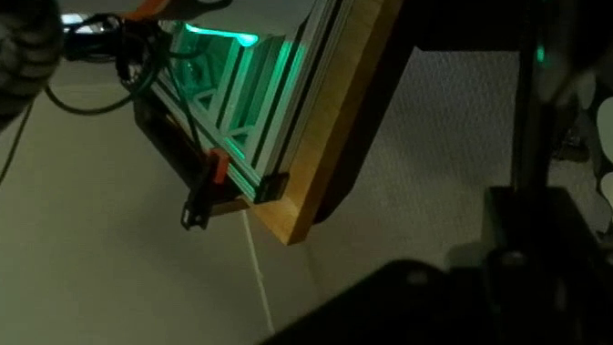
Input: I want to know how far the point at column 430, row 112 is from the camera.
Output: 5.0 feet from the camera.
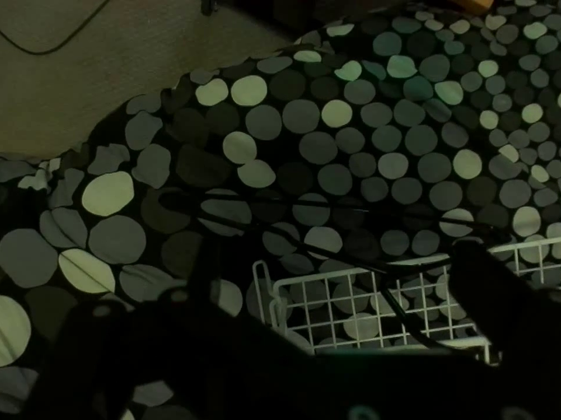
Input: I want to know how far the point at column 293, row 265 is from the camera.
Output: 2.1 feet from the camera.
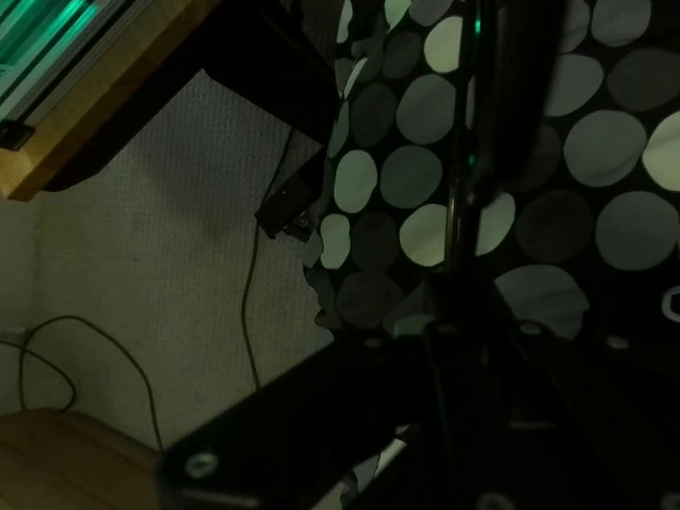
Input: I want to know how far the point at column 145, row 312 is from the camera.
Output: 4.8 feet from the camera.
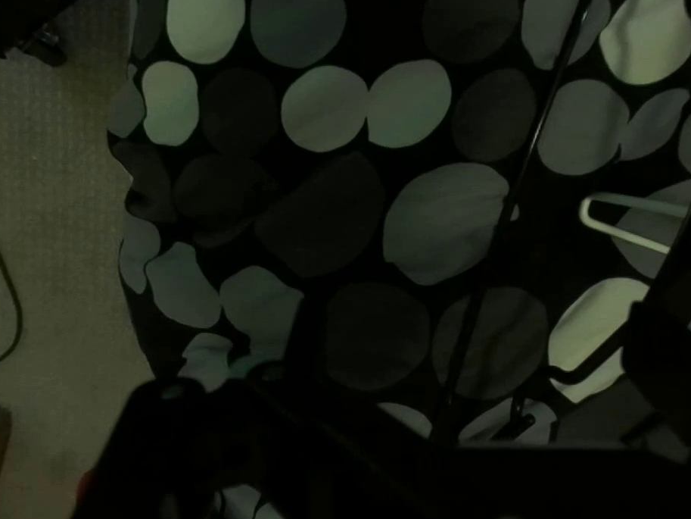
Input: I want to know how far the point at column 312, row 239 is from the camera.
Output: 1.1 feet from the camera.
